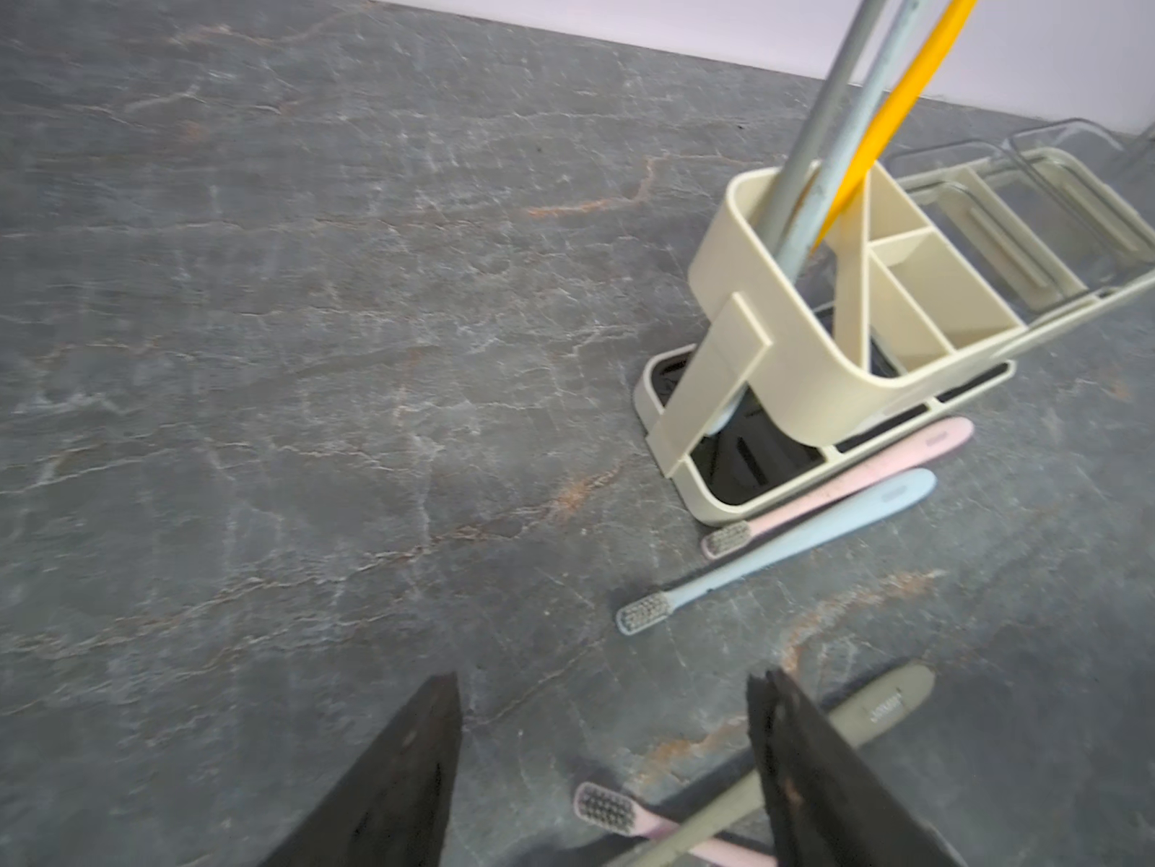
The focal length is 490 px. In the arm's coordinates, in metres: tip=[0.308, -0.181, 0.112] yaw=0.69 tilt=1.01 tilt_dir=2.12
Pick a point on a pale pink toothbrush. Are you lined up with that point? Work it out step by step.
Pale pink toothbrush: pixel (613, 811)
Where the gripper would land if lowered straight down: (539, 716)
Gap right in the image ≈ 0.027 m
Gap up in the image ≈ -0.027 m
Image right, in the arm's axes = (cos(yaw), sin(yaw)) = (cos(0.69), sin(0.69)) = (0.771, 0.637)
Image up, in the arm's axes = (-sin(yaw), cos(yaw)) = (-0.637, 0.771)
Move = gap right × image right + gap up × image up = 0.027 × (0.771, 0.637) + (-0.027) × (-0.637, 0.771) = (0.038, -0.004) m
New position = tip + move = (0.308, -0.181) + (0.038, -0.004) = (0.346, -0.185) m
Length of the move = √(0.038² + (-0.004)²) = 0.038 m
Lined up (within 0.02 m)? 0.038 ≥ 0.02, so no
